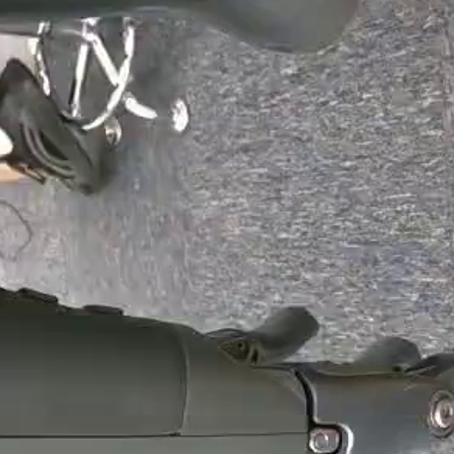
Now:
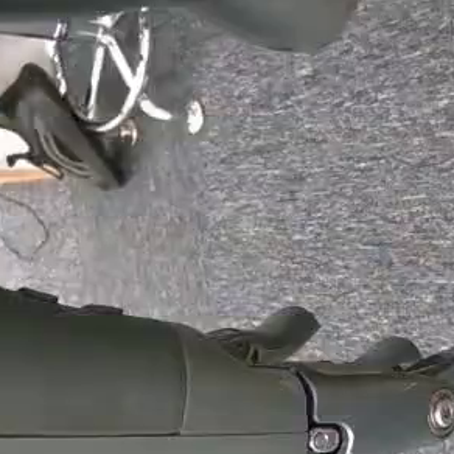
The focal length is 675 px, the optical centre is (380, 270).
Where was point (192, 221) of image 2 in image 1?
[177, 220]
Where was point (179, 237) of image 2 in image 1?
[164, 236]
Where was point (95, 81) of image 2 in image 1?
[79, 79]
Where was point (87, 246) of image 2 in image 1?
[71, 246]
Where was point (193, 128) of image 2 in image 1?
[178, 127]
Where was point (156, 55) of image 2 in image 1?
[140, 53]
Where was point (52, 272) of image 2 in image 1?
[35, 273]
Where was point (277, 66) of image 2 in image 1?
[262, 64]
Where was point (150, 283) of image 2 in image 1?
[134, 283]
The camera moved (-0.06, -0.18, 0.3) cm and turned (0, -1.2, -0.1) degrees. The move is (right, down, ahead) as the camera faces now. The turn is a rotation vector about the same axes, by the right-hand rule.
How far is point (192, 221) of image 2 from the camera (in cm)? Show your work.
In image 1: (177, 220)
Lens distortion: small
With the camera's turn undone = (177, 220) rotated by (0, 1.2, 0.1) degrees = (192, 220)
Disparity in y = 220 − 221 = -1 px, too small to triangulate
Depth by eye ≈ 102.1 cm
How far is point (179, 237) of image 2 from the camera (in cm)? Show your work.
In image 1: (164, 236)
Lens distortion: small
With the camera's turn undone = (164, 236) rotated by (0, 1.2, 0.1) degrees = (180, 236)
Disparity in x = 180 − 179 = 1 px, too small to triangulate
Depth by eye ≈ 104.9 cm
